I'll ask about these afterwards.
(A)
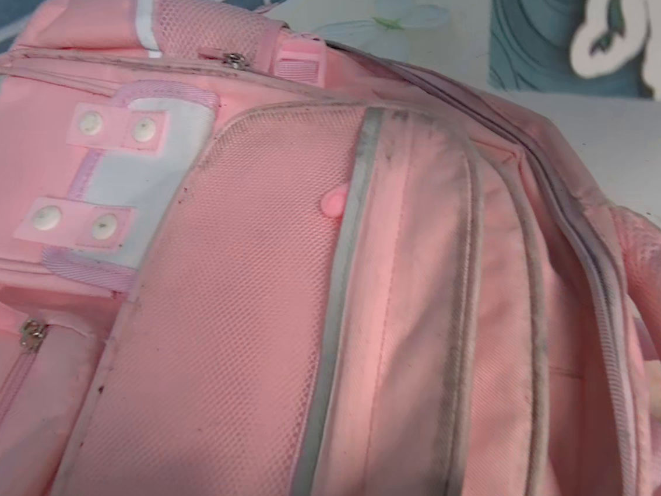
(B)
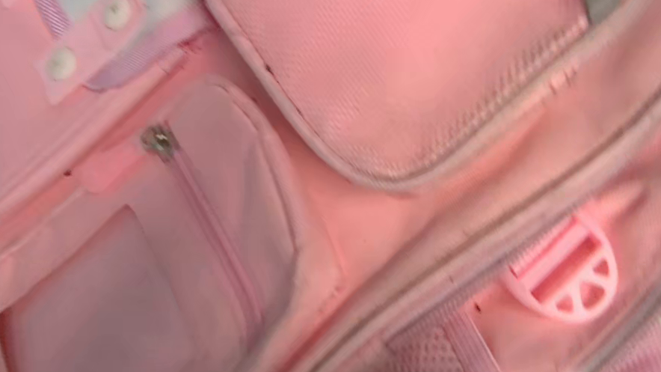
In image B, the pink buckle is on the right.
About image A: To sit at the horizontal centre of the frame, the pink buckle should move right.
